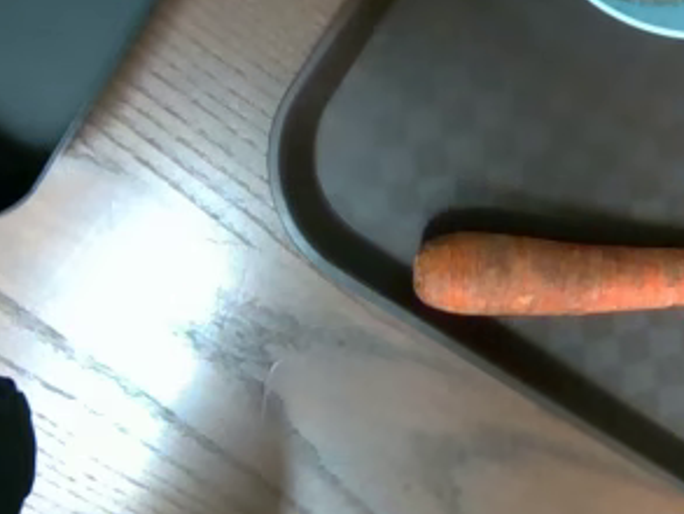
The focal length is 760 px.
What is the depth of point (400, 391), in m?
0.289
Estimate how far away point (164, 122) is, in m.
0.268
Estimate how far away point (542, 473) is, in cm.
29.8
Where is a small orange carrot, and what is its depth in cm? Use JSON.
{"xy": [484, 274], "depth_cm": 25.1}
